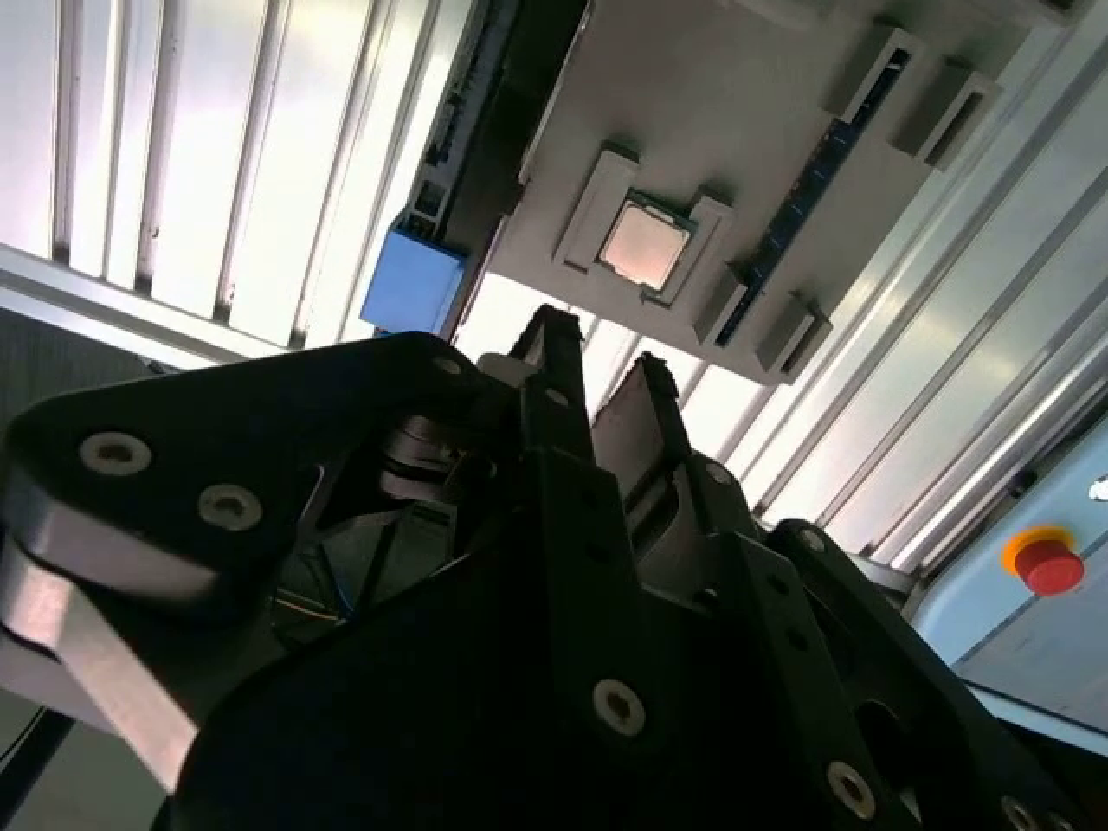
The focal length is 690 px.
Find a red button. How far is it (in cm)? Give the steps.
Position in the image: (1048, 566)
Edges: (1029, 587), (1067, 549)
Span in pixels = √((1067 − 1029)² + (587 − 549)²) = 54 px
Physical span ≈ 2.7 cm
Distance from the camera = focal length × physical span ÷ span in pixels = 690 × 2.7 ÷ 54 = 34.5 cm
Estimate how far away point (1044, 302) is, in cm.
33.8
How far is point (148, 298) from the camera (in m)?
0.35
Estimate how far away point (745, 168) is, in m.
0.30
